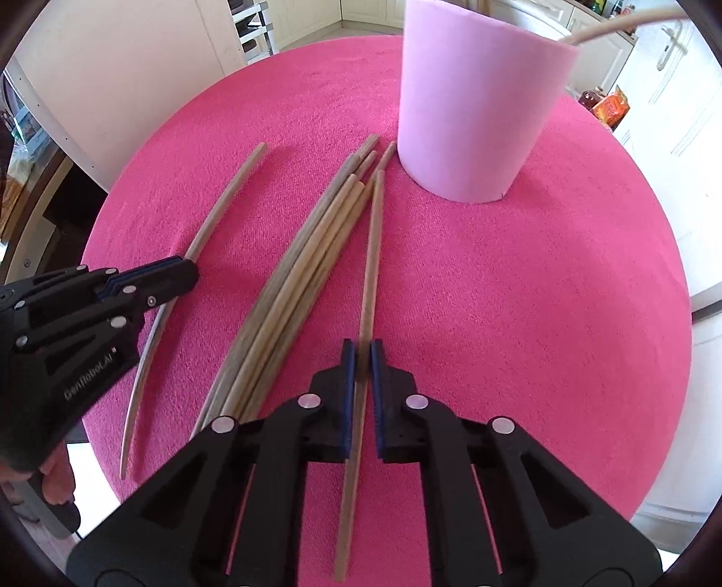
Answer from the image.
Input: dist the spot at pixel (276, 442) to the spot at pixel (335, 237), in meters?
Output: Roughly 0.111 m.
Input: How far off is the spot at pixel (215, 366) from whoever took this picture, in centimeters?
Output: Roughly 13.3 cm.
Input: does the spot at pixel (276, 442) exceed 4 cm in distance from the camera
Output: yep
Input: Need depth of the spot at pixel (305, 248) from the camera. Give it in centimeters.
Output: I'd estimate 14.4 cm.
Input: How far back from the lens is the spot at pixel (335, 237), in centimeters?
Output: 15.0 cm, roughly.
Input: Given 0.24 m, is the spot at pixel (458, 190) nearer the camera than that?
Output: yep
